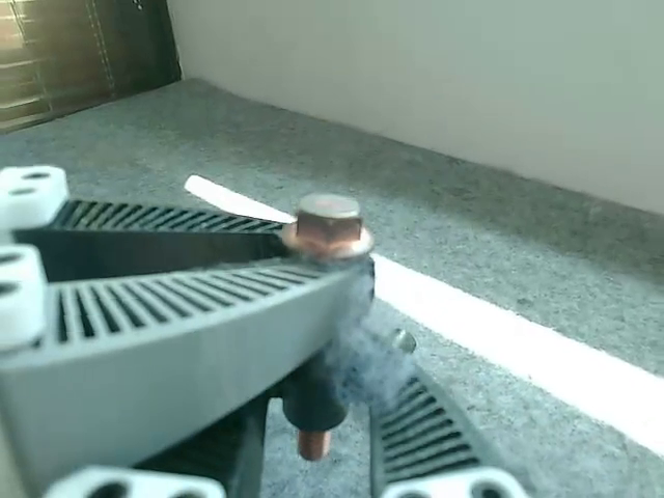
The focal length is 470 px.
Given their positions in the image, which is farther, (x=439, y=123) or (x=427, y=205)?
(x=439, y=123)

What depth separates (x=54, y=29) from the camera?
579 mm

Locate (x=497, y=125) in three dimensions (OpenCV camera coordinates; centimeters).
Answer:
(15.1, -12.2, 46.2)

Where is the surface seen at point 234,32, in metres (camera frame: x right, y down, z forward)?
(-0.144, -0.285, 0.619)

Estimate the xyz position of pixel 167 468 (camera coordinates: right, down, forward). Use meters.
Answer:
(-0.029, 0.036, 0.078)

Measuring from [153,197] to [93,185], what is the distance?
7.1 centimetres

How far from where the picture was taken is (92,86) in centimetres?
64.2

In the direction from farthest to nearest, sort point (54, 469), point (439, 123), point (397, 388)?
point (439, 123) > point (397, 388) > point (54, 469)

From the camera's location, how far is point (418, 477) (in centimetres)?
7.9

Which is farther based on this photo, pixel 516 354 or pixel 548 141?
pixel 548 141

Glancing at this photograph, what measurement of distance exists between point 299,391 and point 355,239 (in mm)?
42

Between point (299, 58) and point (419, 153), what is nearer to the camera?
point (419, 153)

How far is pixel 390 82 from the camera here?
51.1cm

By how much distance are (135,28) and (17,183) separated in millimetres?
670

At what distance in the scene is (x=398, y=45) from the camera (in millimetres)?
484

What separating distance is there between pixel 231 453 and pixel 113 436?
0.025m

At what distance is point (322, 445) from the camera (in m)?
0.126

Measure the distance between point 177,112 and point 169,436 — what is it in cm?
61.5

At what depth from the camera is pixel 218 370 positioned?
72 millimetres

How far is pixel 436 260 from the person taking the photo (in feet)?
1.189

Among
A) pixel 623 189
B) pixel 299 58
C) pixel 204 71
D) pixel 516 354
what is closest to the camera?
pixel 516 354

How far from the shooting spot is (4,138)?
558 mm

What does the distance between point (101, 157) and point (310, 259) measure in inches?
19.46
